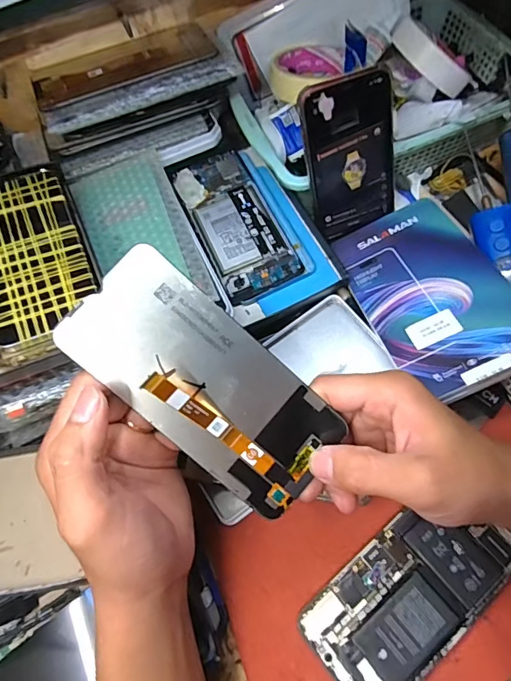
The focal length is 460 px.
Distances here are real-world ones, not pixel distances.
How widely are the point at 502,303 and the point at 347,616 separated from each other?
0.781 feet

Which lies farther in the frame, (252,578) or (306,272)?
(306,272)

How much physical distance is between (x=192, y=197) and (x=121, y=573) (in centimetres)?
31.7

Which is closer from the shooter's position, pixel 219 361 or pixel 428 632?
pixel 219 361

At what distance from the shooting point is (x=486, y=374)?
306 mm

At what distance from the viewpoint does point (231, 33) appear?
1.434 feet

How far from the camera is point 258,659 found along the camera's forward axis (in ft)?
1.022

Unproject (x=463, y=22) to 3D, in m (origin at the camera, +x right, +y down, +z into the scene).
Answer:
(0.216, -0.329, 0.467)

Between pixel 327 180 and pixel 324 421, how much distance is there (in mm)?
219

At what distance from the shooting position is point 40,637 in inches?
12.58

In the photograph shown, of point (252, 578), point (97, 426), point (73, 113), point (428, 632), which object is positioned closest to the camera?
point (97, 426)

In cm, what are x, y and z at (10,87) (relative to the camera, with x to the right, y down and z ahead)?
(-21.5, -22.3, 41.0)

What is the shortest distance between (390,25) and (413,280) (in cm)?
27.7

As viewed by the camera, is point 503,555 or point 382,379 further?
point 503,555

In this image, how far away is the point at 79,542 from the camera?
208mm

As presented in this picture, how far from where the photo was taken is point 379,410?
26.2cm

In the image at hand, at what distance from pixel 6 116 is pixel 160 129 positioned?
146 millimetres

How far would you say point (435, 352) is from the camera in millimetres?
327

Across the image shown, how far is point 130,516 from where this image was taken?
0.222 m

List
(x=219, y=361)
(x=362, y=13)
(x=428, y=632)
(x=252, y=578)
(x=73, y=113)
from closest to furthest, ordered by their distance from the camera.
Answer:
(x=219, y=361), (x=428, y=632), (x=252, y=578), (x=73, y=113), (x=362, y=13)

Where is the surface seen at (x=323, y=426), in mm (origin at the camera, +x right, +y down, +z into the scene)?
(39, 49, 266)

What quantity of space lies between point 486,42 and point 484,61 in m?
0.017

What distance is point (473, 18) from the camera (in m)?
0.457
